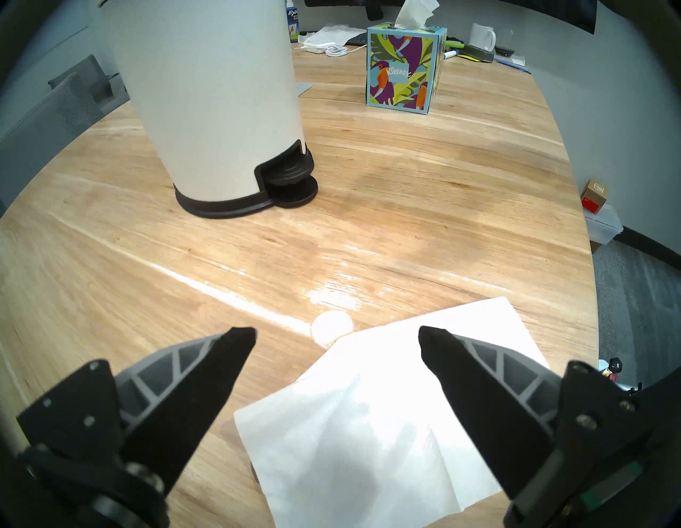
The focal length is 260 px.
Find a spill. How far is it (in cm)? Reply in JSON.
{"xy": [331, 324], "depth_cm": 20.2}
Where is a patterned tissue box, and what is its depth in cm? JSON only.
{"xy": [404, 70], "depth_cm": 38.2}
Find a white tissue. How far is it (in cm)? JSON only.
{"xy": [369, 424], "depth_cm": 15.8}
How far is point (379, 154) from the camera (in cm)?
34.7
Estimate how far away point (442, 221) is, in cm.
26.5
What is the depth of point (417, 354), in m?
0.182
